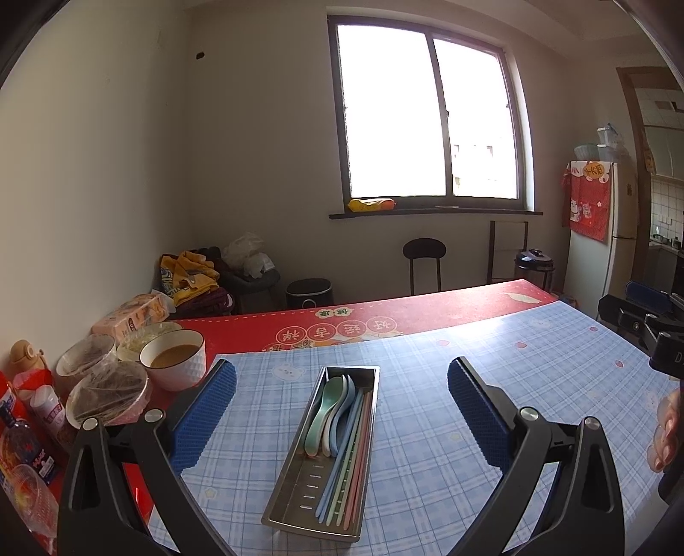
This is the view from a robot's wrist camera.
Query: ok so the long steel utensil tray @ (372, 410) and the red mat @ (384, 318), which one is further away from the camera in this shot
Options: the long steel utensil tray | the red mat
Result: the red mat
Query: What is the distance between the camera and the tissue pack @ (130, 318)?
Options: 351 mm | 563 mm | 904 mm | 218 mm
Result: 563 mm
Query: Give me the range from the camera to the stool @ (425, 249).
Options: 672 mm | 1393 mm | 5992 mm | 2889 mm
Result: 1393 mm
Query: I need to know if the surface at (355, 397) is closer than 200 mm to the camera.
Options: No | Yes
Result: No
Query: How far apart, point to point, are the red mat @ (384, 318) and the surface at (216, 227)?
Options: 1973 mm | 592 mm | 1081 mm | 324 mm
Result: 1081 mm
